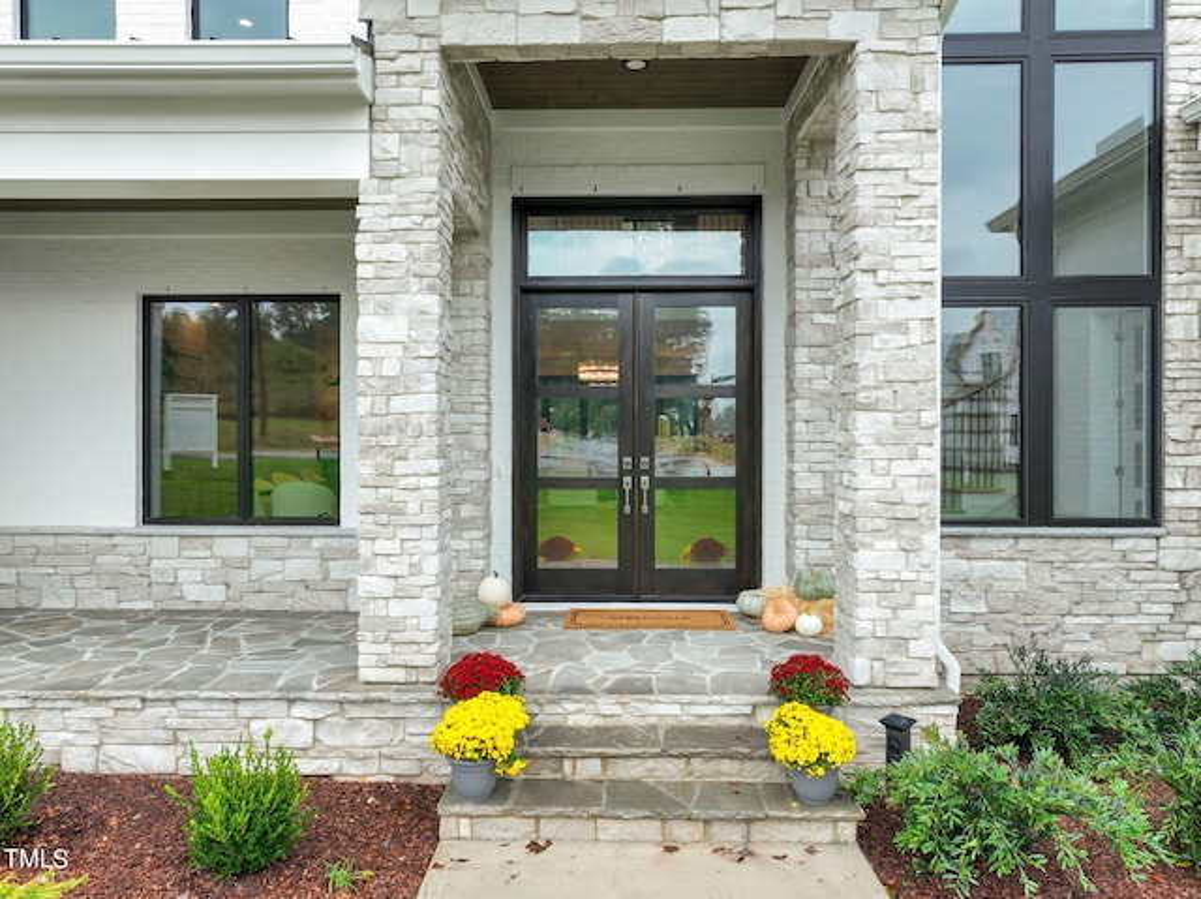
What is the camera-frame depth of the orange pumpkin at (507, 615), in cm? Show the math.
Edge pixels: (490, 616), (526, 616)
Real size across the view ≈ 24.8 cm
Apparent size = 526 − 490 = 36 px
Focal length ≈ 740 px
Distance = focal length × real size ÷ apparent size = 740 × 24.8 ÷ 36 = 509.8 cm
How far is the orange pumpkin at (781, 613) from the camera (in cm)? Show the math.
Edge pixels: (761, 615), (797, 615)
Real size across the view ≈ 23.8 cm
Apparent size = 797 − 761 = 36 px
Distance = focal length × real size ÷ apparent size = 740 × 23.8 ÷ 36 = 489.2 cm
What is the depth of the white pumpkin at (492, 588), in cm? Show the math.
Edge pixels: (495, 571), (495, 609)
Real size across the view ≈ 26.4 cm
Apparent size = 609 − 571 = 38 px
Distance = focal length × real size ÷ apparent size = 740 × 26.4 ÷ 38 = 514.1 cm
